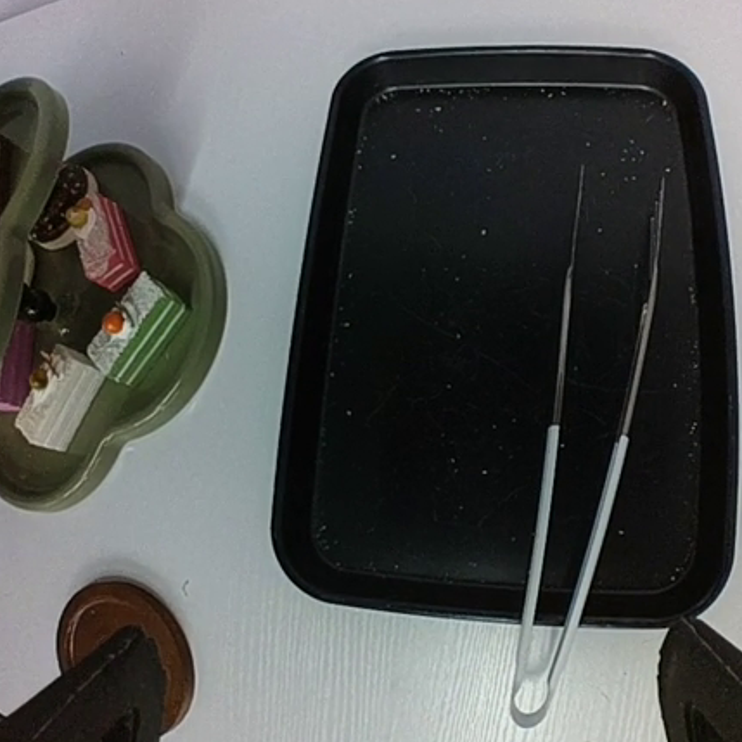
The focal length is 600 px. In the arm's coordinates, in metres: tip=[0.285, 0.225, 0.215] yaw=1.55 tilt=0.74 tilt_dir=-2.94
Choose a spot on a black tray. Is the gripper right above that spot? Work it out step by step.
Black tray: pixel (455, 147)
Spot straight below the gripper: (494, 565)
Gap right in the image: about -0.012 m
Gap up in the image: about 0.253 m
Image right, in the arm's axes = (cos(yaw), sin(yaw)) = (cos(1.55), sin(1.55)) = (0.021, 1.000)
Image up, in the arm's axes = (-sin(yaw), cos(yaw)) = (-1.000, 0.021)
Move = gap right * image right + gap up * image up = -0.012 * (0.021, 1.000) + 0.253 * (-1.000, 0.021) = (-0.253, -0.007) m
New position = tip + move = (0.285, 0.225) + (-0.253, -0.007) = (0.032, 0.218) m
Distance to move = sqrt((-0.253)^2 + (-0.007)^2) = 0.253 m
Lined up (within 0.02 m)? 0.253 >= 0.02, so no
